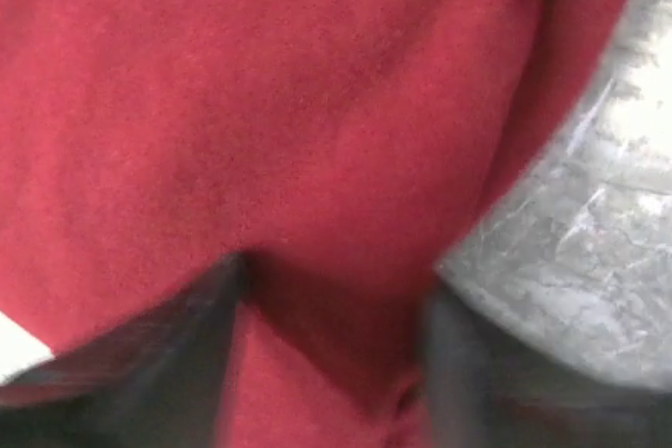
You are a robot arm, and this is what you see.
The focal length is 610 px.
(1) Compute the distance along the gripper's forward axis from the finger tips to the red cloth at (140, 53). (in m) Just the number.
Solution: 0.047
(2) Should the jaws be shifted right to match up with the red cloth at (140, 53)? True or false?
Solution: False
